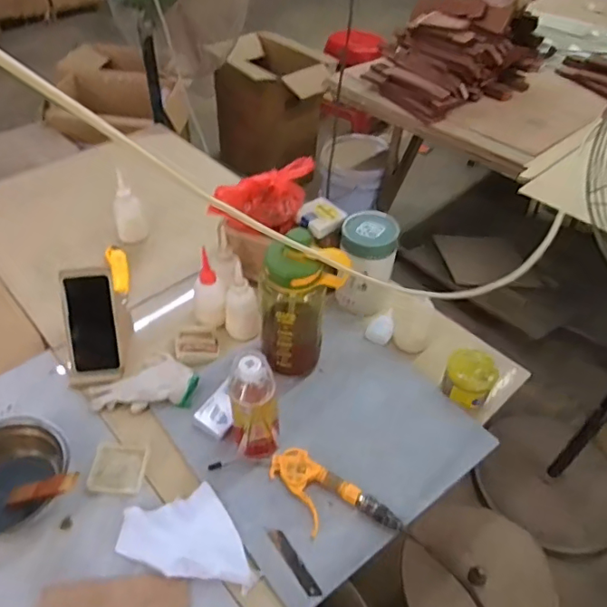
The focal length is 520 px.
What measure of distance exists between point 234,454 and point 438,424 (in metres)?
0.33

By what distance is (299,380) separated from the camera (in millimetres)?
896

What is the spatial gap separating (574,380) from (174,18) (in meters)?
1.79

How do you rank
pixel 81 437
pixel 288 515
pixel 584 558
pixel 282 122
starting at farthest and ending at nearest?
pixel 282 122, pixel 584 558, pixel 81 437, pixel 288 515

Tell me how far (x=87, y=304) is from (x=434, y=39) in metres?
1.47

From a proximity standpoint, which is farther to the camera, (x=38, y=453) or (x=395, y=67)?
(x=395, y=67)

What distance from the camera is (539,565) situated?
107.8cm

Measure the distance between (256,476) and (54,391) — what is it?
0.38 metres

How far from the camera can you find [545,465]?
157.0cm

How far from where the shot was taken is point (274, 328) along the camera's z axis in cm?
82.4

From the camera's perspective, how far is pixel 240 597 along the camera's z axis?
65.7 cm

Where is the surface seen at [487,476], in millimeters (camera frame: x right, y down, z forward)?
(598, 564, 1708)

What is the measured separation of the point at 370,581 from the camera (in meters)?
1.40

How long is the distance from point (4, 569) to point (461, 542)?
0.93 m

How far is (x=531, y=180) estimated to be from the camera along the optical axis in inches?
55.56

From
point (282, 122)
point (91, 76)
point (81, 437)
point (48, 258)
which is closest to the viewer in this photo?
point (81, 437)

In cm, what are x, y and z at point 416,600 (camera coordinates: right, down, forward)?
(22.9, 60.5, 106.7)

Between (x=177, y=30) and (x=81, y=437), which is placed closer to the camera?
(x=81, y=437)

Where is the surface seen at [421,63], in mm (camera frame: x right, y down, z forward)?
(397, -807, 1761)

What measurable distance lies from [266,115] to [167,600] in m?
2.36

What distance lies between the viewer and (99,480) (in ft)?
2.45

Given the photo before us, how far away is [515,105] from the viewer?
1.85 meters

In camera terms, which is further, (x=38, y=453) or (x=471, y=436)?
(x=471, y=436)
